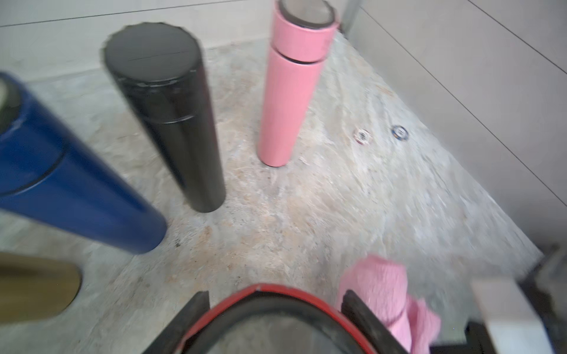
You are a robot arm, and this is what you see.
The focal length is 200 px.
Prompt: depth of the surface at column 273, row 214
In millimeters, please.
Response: I'd estimate 329 millimeters.

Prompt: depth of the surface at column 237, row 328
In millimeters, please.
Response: I'd estimate 63 millimeters.

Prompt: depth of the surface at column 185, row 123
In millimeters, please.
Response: I'd estimate 153 millimeters.

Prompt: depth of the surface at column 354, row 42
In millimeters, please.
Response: I'd estimate 617 millimeters.

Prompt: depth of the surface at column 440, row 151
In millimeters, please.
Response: I'd estimate 448 millimeters.

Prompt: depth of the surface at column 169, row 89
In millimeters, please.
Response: I'd estimate 127 millimeters.

